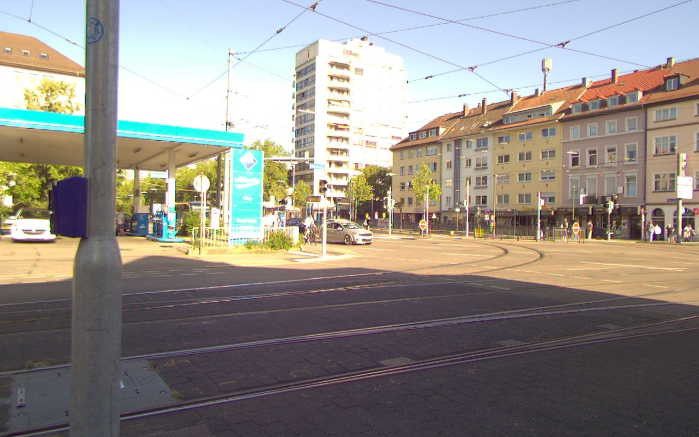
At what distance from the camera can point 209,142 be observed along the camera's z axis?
2408 cm

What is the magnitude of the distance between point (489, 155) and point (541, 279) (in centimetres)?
6580

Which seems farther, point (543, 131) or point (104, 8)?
point (543, 131)

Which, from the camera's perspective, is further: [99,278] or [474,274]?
[474,274]

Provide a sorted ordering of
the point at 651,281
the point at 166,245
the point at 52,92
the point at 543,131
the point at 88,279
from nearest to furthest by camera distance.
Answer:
the point at 88,279, the point at 651,281, the point at 166,245, the point at 52,92, the point at 543,131

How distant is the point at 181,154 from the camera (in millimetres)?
29247

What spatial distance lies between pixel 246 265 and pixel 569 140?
5979 cm

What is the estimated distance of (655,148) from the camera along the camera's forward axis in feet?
185

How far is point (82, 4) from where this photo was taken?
5.00ft

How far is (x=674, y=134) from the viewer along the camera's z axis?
54.8m

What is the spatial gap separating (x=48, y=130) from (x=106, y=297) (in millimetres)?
17004

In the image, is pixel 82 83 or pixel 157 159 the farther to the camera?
pixel 157 159

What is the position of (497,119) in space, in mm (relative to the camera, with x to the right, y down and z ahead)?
(21379, -13935, 74174)

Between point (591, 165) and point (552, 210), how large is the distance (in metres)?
7.31

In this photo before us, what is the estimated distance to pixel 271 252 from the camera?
18.2 m

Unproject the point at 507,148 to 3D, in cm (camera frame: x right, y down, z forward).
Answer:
(2210, -943, 7194)

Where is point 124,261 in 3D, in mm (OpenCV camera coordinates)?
(-6638, 1228, 14150)

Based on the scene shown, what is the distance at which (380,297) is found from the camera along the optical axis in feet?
27.6

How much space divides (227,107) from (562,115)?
47.9 meters

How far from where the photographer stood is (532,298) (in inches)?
340

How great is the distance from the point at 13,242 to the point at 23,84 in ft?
125

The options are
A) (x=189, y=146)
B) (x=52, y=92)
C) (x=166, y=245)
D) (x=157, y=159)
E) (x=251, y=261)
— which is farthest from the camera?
(x=52, y=92)

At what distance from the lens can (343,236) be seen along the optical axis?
30098 millimetres
